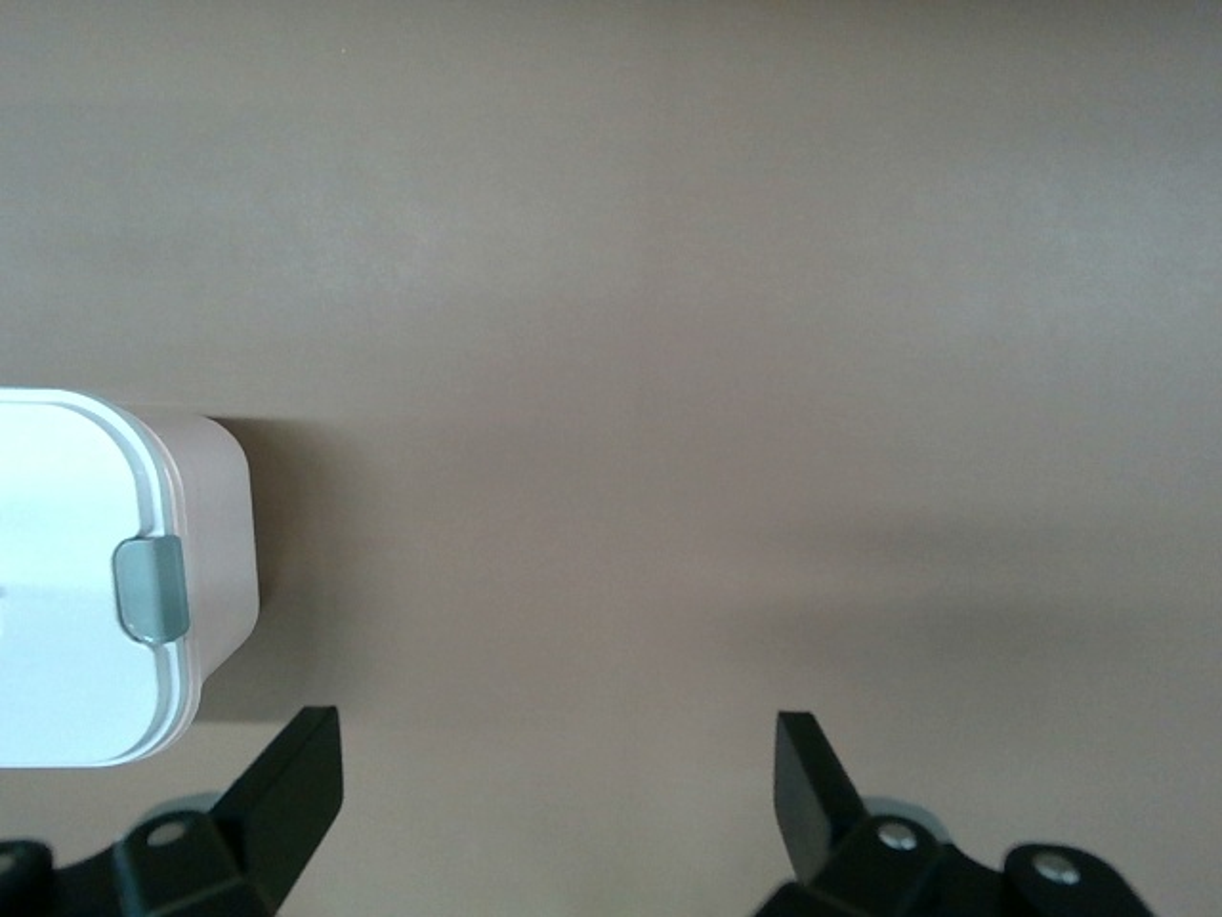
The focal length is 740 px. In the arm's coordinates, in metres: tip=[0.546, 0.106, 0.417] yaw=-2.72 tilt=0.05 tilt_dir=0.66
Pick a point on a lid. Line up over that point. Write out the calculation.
Lid: pixel (96, 686)
Spot straight below the gripper: (621, 470)
Offset right in the picture: about -0.311 m
Offset up in the picture: about -0.104 m
Picture right, in the arm's axes = (cos(yaw), sin(yaw)) = (cos(-2.72), sin(-2.72)) = (-0.912, -0.409)
Picture up, in the arm's axes = (-sin(yaw), cos(yaw)) = (0.409, -0.912)
Move = offset right * picture right + offset up * picture up = -0.311 * (-0.912, -0.409) + (-0.104) * (0.409, -0.912) = (0.241, 0.222) m
New position = tip + move = (0.546, 0.106) + (0.241, 0.222) = (0.787, 0.328) m
Distance to move = sqrt(0.241^2 + 0.222^2) = 0.328 m
Lined up to begin with (within 0.02 m)? 0.328 >= 0.02, so no
